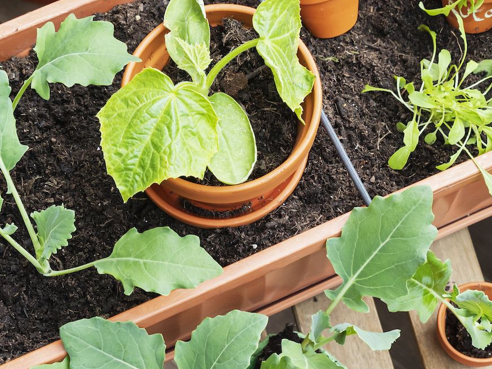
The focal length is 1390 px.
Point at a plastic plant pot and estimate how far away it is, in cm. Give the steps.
Pixel: (242, 193)
Edges: (209, 4), (245, 224)
Size in the image = √((245 - 209)² + (224 - 4)²) = 223 px
True size ≈ 13.6 cm
Distance = focal length × true size / size in the image = 1390 × 13.6 / 223 = 84.8 cm
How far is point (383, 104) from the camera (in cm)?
89.6
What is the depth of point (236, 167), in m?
0.794
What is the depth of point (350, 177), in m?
0.875
